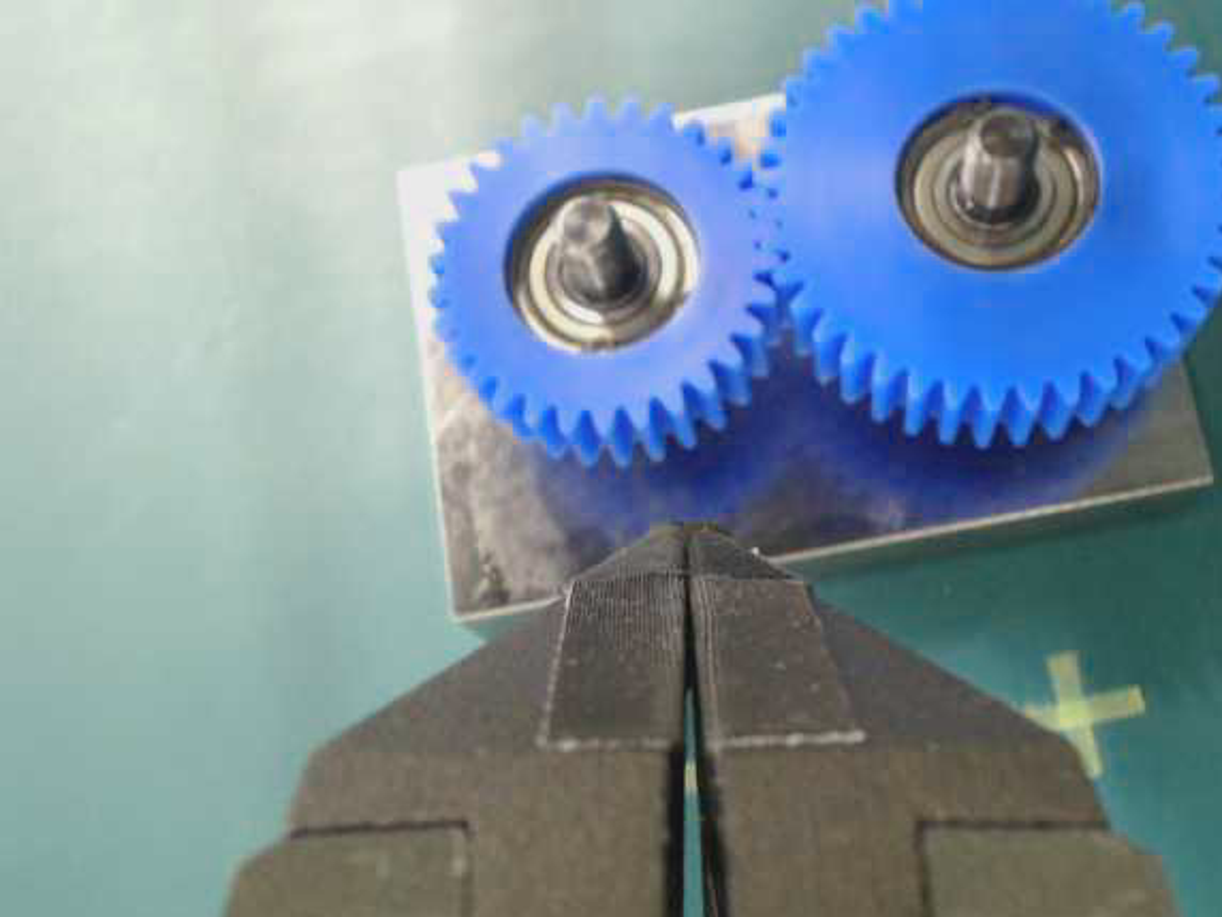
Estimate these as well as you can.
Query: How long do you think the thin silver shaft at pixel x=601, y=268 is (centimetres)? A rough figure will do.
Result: 2
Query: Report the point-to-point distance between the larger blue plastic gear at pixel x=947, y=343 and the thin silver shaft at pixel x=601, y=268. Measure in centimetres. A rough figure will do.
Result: 6
